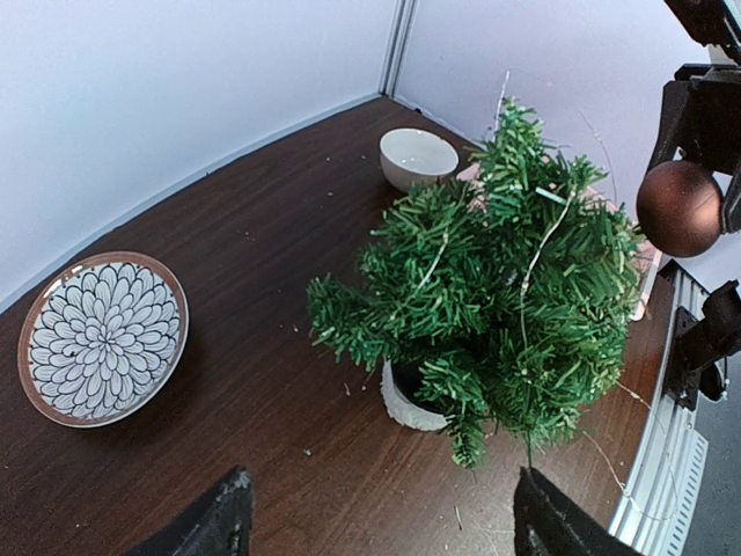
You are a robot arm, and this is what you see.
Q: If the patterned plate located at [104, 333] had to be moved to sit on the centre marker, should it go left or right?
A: Right
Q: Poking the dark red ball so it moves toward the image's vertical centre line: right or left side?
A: Right
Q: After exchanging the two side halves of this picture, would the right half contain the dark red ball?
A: No
